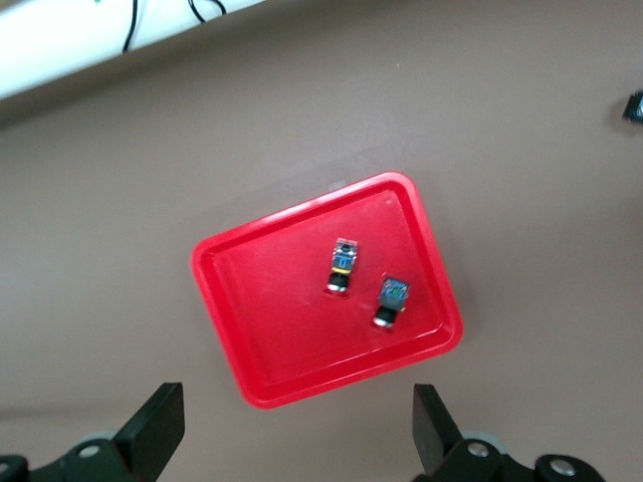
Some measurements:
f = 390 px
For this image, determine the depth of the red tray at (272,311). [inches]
Roughly 22.7 inches from the viewpoint.
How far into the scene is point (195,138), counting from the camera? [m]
Somewhere near 0.562 metres.
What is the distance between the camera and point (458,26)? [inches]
20.6 inches from the camera.
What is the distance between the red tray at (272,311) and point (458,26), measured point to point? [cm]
I'd say 47.4 centimetres.
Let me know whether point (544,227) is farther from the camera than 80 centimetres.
no
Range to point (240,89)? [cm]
I'd estimate 55.1 centimetres.
